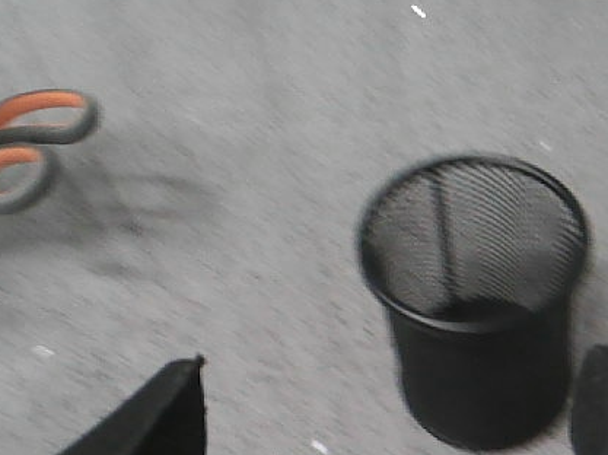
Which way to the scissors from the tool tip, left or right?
left
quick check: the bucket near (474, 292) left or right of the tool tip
right
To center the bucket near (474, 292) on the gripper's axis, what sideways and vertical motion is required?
right 0.043 meters, down 0.089 meters
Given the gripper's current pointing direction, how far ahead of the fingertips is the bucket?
approximately 0.213 meters
